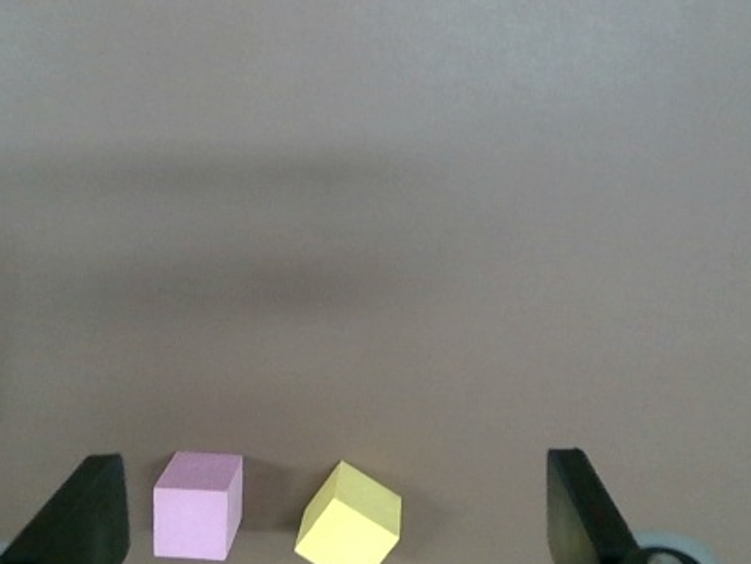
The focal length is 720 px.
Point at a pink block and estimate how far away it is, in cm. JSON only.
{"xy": [198, 490], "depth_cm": 56.8}
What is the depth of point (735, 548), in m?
0.623
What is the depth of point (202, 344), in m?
0.607
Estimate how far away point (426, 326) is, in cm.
59.9
